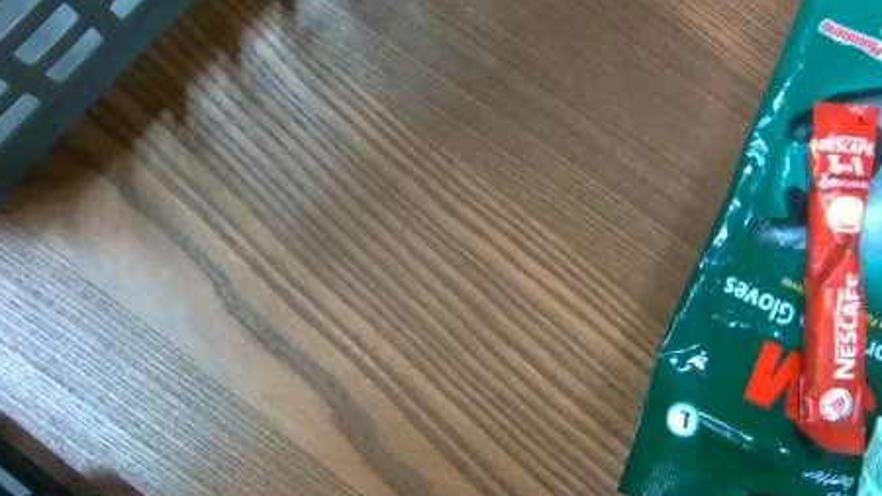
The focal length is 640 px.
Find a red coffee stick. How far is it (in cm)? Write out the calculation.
Position in the image: (845, 124)
Endpoints: (831, 451), (845, 106)
Size in the image = sqrt((845 - 831)^2 + (451 - 106)^2) = 345 px
Physical size: about 15.4 cm
Distance from the camera = focal length * physical size / size in the image = 640 * 15.4 / 345 = 28.6 cm
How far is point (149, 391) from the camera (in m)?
0.298
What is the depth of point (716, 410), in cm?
28.2
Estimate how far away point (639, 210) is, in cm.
30.2
